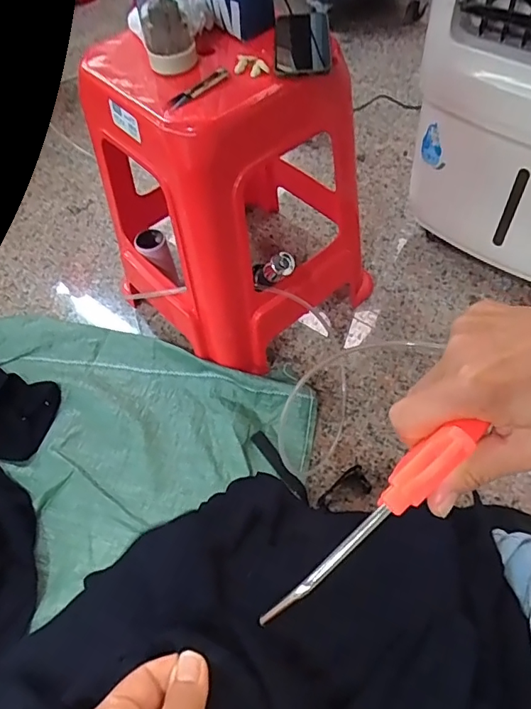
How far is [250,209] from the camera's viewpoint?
3.974 ft

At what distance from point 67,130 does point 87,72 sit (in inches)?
32.22

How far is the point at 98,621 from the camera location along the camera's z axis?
36.3 cm

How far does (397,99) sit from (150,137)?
103.3cm

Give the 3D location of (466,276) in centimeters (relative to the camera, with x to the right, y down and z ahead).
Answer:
(43.0, -16.7, 107.6)

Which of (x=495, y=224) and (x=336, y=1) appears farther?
(x=336, y=1)

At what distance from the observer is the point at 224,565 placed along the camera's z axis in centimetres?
35.8

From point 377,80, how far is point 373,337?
93.8cm

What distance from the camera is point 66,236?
4.038ft

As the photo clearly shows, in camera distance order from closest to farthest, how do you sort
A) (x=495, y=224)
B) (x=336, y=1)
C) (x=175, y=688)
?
(x=175, y=688)
(x=495, y=224)
(x=336, y=1)

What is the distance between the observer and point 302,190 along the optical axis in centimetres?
106.8

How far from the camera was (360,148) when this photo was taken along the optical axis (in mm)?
1315

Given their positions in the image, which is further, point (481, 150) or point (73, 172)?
point (73, 172)

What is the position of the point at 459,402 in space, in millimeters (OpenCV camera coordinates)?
(95, 23, 245)

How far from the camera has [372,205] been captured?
122.2 cm

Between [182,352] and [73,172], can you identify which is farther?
[73,172]

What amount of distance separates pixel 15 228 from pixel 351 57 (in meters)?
1.111

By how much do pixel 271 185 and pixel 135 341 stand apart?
0.450 meters

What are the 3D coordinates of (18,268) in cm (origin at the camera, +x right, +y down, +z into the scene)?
(-58.5, -20.2, 118.7)

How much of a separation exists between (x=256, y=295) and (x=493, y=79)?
0.476 metres

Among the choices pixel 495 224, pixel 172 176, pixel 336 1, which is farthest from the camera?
pixel 336 1

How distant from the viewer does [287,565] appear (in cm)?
35.4

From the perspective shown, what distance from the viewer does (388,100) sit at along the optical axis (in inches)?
56.22
